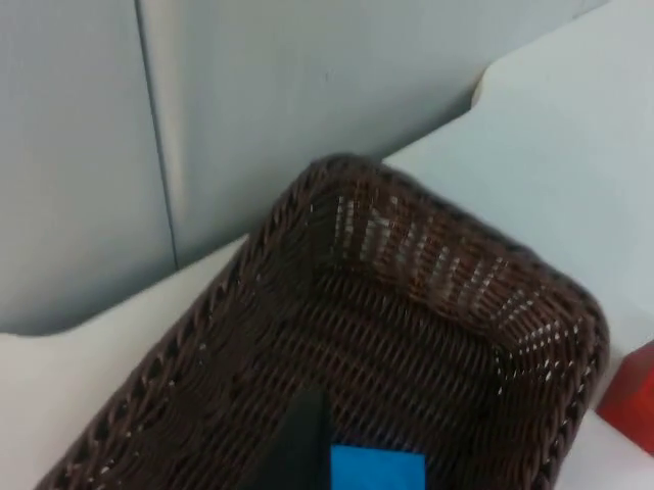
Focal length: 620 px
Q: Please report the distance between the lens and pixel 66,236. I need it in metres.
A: Approximately 0.338 m.
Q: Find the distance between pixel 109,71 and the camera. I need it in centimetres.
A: Approximately 26.6 cm.
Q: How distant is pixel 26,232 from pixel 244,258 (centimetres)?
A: Approximately 10.8 cm.
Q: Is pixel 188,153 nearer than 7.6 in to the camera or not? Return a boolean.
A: False
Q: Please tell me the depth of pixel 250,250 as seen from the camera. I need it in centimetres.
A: Approximately 32.2 cm.
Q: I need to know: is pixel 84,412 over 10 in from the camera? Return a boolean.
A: True
